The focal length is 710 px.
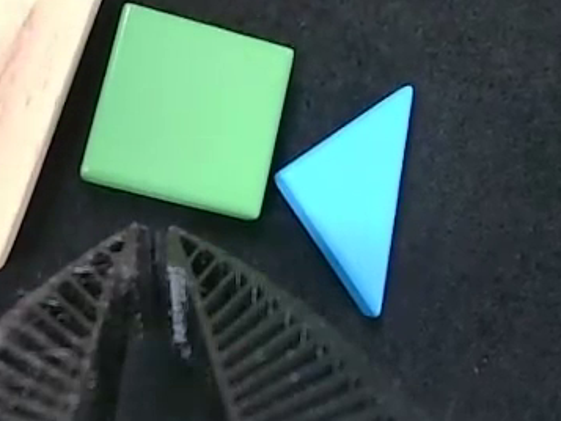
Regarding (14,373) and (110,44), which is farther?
(110,44)

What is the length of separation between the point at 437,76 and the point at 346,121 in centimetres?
2.4

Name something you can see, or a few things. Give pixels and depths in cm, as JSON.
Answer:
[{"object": "green square", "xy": [187, 110], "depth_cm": 14.2}, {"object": "light blue triangle", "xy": [352, 197], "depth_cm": 15.1}]

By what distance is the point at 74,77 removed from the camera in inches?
5.74

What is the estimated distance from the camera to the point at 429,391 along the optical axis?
0.161 metres

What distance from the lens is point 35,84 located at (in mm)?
139

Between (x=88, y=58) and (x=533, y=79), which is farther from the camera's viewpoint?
(x=533, y=79)

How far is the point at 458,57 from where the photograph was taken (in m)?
0.167

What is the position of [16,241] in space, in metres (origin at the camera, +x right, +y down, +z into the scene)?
(-0.054, 0.006, 0.142)

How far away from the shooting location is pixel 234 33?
0.478 feet

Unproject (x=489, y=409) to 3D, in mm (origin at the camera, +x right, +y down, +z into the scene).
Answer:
(45, 43, 164)

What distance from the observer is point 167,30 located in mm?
142

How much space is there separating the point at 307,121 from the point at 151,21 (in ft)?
0.133

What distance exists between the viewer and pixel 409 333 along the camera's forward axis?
0.161 m

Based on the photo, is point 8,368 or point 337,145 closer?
point 8,368

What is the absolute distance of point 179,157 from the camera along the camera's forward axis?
0.141 m

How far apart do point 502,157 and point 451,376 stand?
5.0 centimetres

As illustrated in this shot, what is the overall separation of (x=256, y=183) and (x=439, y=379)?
5.9 cm
